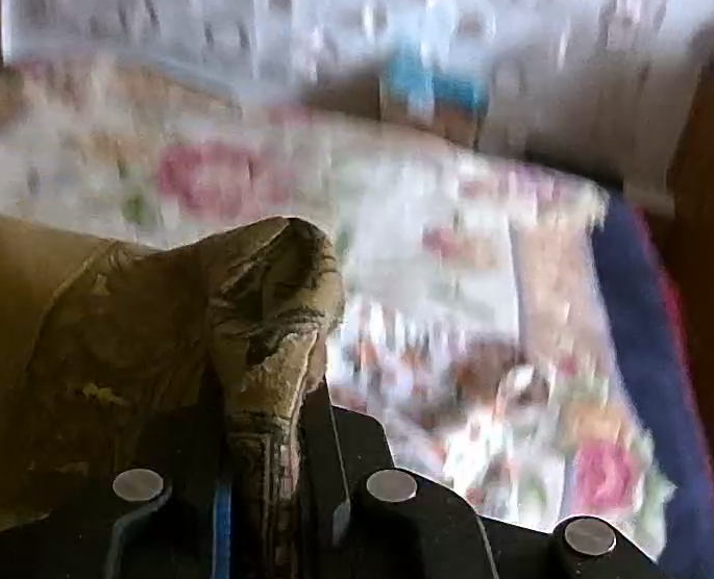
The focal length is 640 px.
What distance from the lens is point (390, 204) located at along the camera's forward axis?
1.245 metres

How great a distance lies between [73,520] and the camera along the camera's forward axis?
72 millimetres

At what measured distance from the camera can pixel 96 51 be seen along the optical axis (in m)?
2.031

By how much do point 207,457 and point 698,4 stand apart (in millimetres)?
2189

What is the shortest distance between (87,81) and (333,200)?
0.631 m

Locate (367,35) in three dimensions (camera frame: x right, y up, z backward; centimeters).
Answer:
(4.7, 79.5, -194.5)

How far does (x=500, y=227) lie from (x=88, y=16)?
1.611 metres

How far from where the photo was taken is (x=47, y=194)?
1.018 meters

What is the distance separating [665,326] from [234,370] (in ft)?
3.979

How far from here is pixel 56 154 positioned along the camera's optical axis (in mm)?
1112

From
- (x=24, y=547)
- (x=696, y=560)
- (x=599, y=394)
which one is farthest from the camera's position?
(x=599, y=394)

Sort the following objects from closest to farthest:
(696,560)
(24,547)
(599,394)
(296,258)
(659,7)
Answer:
(24,547) < (296,258) < (696,560) < (599,394) < (659,7)

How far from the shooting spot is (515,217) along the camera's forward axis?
1.304m

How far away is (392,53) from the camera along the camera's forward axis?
1976 mm

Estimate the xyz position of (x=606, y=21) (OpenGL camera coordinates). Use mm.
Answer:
(805, 800, -1802)

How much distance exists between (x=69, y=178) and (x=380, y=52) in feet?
4.007

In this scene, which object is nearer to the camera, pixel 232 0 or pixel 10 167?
pixel 10 167

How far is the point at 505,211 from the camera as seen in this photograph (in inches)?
51.60

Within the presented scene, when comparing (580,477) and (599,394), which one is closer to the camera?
(580,477)

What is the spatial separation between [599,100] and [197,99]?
130.4 centimetres

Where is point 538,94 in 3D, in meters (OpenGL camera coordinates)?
(0.598, 0.608, -1.974)

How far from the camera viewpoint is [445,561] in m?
0.071

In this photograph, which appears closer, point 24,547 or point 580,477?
point 24,547
